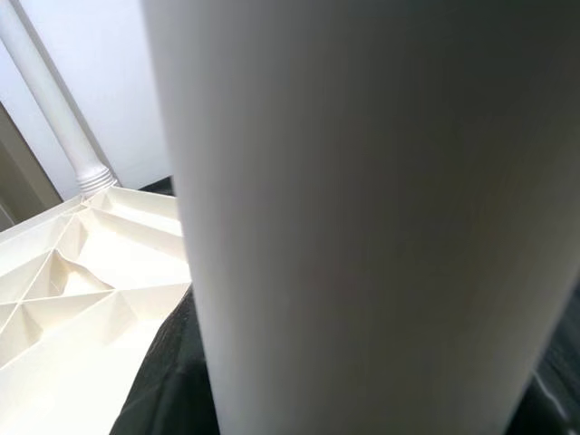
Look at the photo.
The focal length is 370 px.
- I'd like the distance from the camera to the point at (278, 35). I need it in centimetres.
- Around 4.0 centimetres.
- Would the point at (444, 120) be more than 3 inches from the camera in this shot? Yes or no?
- no
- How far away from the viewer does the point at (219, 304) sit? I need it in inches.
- About 2.4 inches from the camera.
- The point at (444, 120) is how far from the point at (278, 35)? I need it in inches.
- Close to 0.8 inches.
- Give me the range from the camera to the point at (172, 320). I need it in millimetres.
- I'd say 74 millimetres.
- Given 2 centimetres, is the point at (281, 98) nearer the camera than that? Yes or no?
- no
